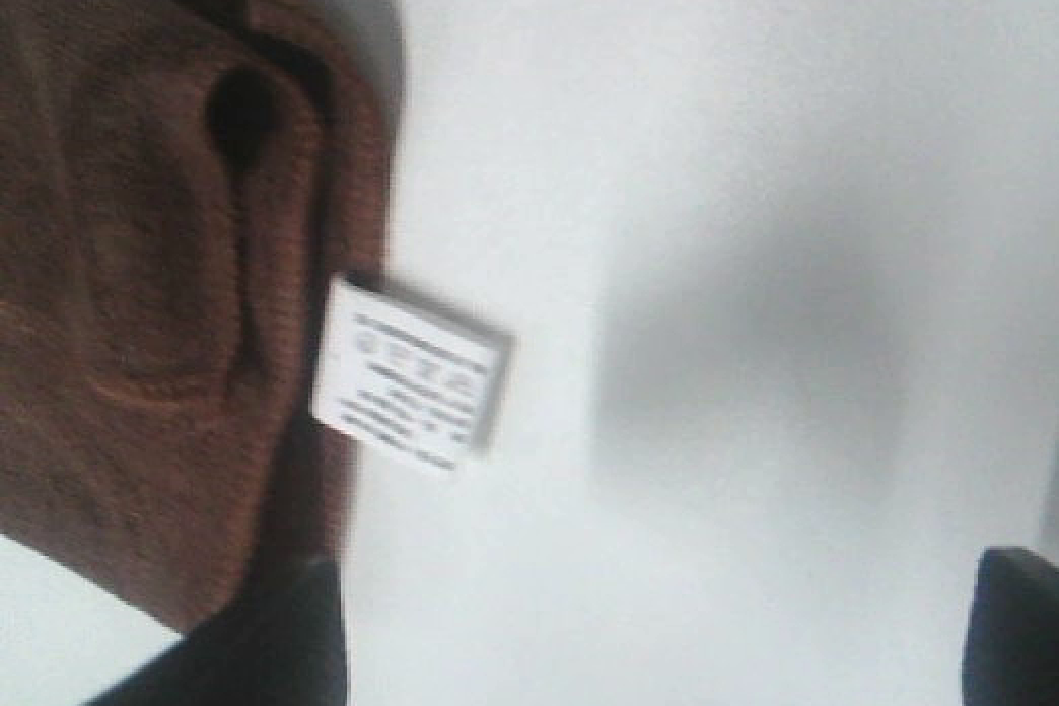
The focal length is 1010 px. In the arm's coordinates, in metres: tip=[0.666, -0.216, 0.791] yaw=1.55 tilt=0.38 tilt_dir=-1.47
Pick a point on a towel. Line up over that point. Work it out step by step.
Towel: pixel (195, 140)
Where the gripper would land: (735, 485)
Gap right in the image ≈ -0.090 m
Gap up in the image ≈ 0.043 m
Image right, in the arm's axes = (cos(yaw), sin(yaw)) = (cos(1.55), sin(1.55)) = (0.021, 1.000)
Image up, in the arm's axes = (-sin(yaw), cos(yaw)) = (-1.000, 0.021)
Move = gap right · image right + gap up · image up = -0.090 · (0.021, 1.000) + 0.043 · (-1.000, 0.021) = (-0.045, -0.089) m
Goal = tip + move = (0.666, -0.216) + (-0.045, -0.089) = (0.621, -0.305) m
Length of the move = √((-0.045)² + (-0.089)²) = 0.100 m
Lined up before the move (within 0.02 m)? 0.100 ≥ 0.02, so no
